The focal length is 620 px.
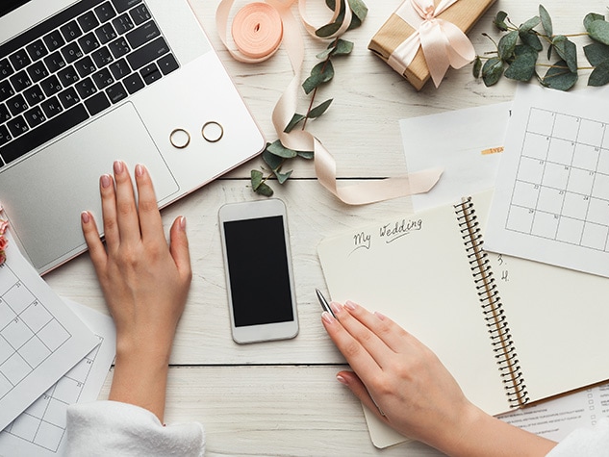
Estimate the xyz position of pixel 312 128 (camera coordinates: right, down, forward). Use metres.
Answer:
(0.01, -0.13, 0.80)

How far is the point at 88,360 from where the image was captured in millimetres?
786

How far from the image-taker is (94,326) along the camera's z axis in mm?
790

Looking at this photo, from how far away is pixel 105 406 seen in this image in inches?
29.0

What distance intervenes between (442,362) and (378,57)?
40cm

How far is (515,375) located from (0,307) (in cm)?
65

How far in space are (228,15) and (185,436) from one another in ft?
1.75

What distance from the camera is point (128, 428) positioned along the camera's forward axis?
28.5 inches

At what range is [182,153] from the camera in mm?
764

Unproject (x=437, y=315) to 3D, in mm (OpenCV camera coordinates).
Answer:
(169, 111, 790)

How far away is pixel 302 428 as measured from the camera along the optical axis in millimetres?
787

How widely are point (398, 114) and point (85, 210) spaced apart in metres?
0.41

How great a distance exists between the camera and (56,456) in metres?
0.77

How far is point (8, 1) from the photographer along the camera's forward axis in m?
0.74

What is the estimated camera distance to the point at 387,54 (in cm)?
77

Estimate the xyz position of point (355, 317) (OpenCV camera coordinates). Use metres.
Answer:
(0.06, 0.11, 0.78)

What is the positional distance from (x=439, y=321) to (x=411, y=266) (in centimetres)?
8

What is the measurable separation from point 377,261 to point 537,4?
0.40 meters
